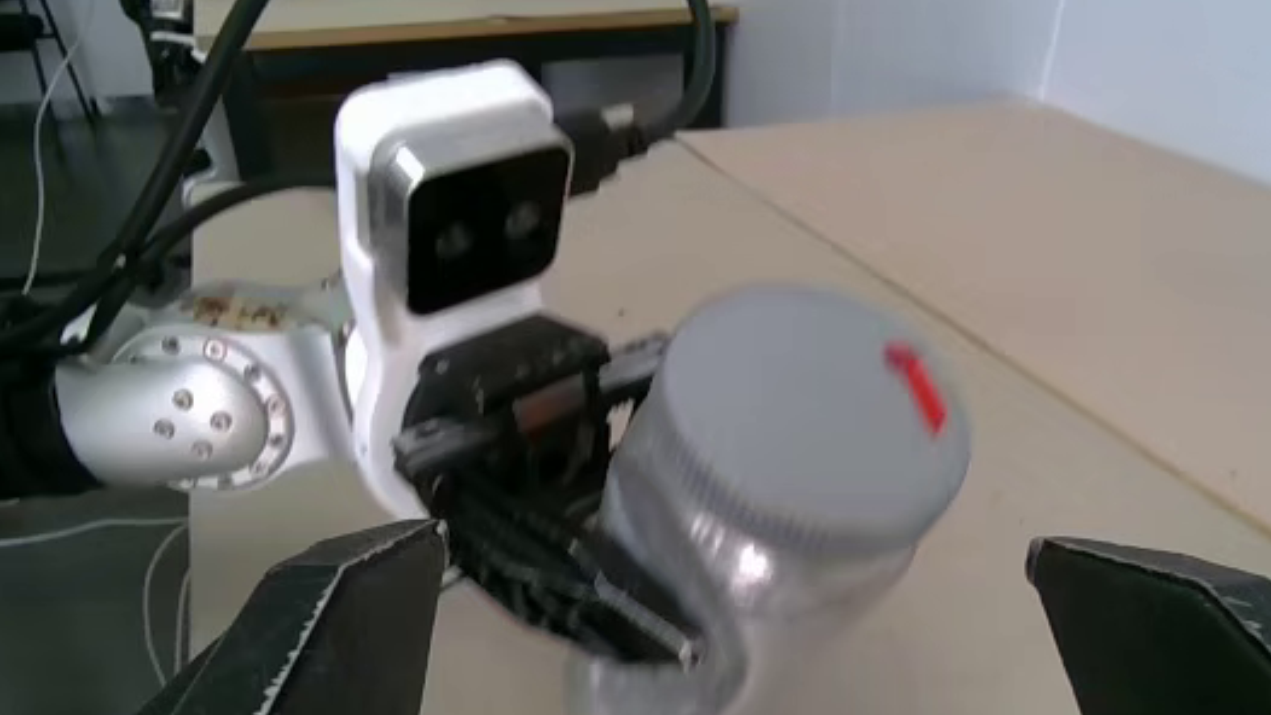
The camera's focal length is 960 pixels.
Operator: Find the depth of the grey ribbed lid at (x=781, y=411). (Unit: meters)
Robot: roughly 0.159 meters
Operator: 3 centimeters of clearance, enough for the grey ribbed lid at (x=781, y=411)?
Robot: no
